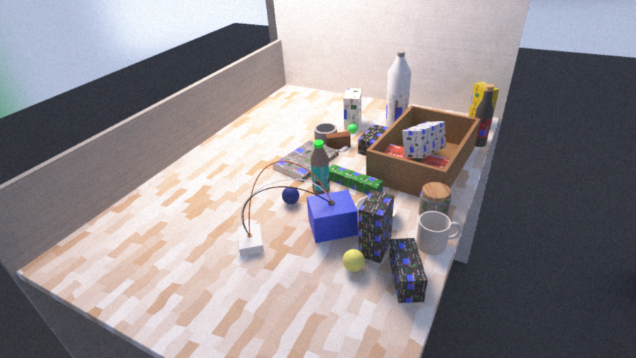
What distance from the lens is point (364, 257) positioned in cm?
104.8

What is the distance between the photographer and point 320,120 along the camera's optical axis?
172.0cm

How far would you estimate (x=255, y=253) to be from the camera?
3.553ft

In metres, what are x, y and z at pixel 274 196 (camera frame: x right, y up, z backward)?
(-0.144, -0.057, -1.293)

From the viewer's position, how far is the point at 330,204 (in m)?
1.093

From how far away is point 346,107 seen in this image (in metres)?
1.579

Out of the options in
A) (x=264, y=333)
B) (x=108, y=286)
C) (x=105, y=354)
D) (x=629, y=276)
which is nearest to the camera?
(x=264, y=333)

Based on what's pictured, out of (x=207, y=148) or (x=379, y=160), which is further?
(x=207, y=148)

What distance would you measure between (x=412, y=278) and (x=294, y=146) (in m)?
0.807

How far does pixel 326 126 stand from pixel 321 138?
0.275 feet

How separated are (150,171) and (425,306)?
1.037 m

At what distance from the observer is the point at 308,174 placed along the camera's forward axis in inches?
53.54

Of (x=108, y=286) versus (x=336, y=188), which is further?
(x=336, y=188)

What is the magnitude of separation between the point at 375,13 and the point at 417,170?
0.816 m

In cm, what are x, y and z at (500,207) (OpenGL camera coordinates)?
(117.3, -18.0, -252.0)

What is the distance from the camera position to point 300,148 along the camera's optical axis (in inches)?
58.80

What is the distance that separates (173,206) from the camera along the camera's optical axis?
4.197 ft
